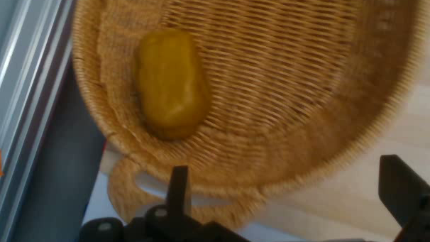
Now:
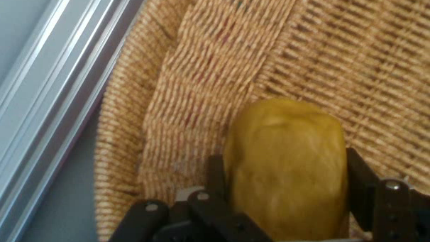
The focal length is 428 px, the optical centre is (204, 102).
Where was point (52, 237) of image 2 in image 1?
[53, 172]
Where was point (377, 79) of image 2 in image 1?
[225, 5]
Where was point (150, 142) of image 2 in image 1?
[103, 61]
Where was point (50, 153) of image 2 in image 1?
[39, 113]
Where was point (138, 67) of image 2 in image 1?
[87, 17]
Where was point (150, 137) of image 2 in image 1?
[103, 58]
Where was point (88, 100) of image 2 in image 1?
[57, 72]
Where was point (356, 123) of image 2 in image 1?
[217, 30]
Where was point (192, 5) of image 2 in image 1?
out of view
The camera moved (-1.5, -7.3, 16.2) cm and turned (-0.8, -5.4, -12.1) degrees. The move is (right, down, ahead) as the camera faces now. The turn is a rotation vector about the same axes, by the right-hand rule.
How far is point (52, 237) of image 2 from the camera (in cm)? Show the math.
In image 1: (53, 172)
Lens distortion: small
Corrected for the turn = (53, 172) rotated by (0.8, 5.4, 12.1) degrees = (87, 136)
Shift in y = 136 - 237 = -101 px
Pixels from centre = 136 - 102 = 34 px
Depth = (focal length × move down - pixels from centre × move ahead) / shift = (428 × (-7.3) - 34 × 16.2) / (-101) = (-3124.4 - 550.8) / (-101) = -3675.2 / (-101) = 36.4 cm
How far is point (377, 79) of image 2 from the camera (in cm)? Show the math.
In image 1: (225, 5)
Lens distortion: small
Corrected for the turn = (225, 5) rotated by (0.8, 5.4, 12.1) degrees = (286, 9)
Shift in x = 286 - 377 = -91 px
Pixels from centre = 286 - 204 = 82 px
Depth = (focal length × move right - pixels from centre × move ahead) / shift = (428 × (-1.5) - 82 × 16.2) / (-91) = (-642 - 1328.4) / (-91) = -1970.4 / (-91) = 21.7 cm
